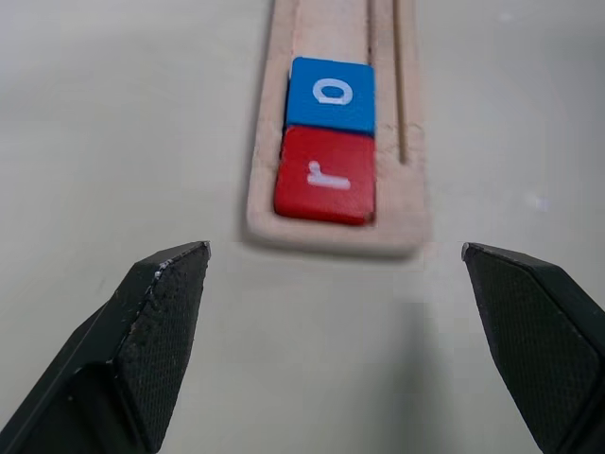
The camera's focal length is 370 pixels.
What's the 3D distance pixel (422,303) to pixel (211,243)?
6.7 cm.

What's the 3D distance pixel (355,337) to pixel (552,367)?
5.1 cm.

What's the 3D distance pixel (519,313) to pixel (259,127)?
9.7 cm.

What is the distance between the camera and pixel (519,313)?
7.6 cm.

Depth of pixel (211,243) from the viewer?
11.5 cm.

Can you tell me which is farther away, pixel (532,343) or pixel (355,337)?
Pixel (355,337).

